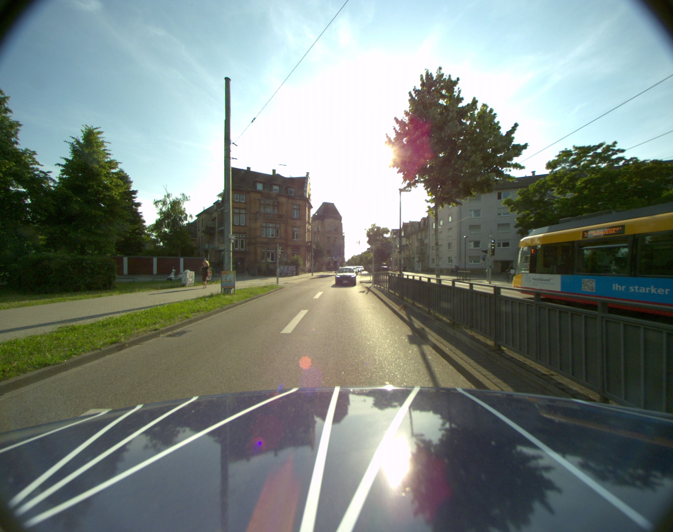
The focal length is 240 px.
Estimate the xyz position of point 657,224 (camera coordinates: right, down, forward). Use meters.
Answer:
(8.62, -1.19, 6.37)

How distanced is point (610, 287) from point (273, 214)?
115 feet

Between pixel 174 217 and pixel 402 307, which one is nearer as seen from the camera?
pixel 402 307

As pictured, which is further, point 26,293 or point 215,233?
point 215,233

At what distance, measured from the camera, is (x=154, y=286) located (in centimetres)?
1643

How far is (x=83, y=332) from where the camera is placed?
220 inches

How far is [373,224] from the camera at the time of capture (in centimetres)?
6253

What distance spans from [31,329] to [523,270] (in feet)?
57.0

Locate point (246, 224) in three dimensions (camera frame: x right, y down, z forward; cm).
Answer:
(-1388, -669, 3583)

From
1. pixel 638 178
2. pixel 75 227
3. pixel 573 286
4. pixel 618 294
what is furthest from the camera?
pixel 638 178

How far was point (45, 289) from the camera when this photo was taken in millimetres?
11268

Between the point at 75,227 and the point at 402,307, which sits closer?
the point at 402,307

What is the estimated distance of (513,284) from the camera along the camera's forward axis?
12.2m

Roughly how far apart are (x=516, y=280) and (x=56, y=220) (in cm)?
3021

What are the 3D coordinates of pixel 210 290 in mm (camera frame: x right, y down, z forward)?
(-7817, 1352, 14559)

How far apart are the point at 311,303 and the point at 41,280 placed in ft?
42.4

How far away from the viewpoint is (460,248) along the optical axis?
147 ft

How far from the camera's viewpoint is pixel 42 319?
6.77 meters

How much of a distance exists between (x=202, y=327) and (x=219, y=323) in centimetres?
48

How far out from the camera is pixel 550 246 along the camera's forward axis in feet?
31.7

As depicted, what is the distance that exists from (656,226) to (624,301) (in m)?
2.22

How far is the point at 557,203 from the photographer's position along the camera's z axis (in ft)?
79.5

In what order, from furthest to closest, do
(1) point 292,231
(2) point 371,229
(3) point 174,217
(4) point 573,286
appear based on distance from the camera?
(2) point 371,229 → (3) point 174,217 → (1) point 292,231 → (4) point 573,286
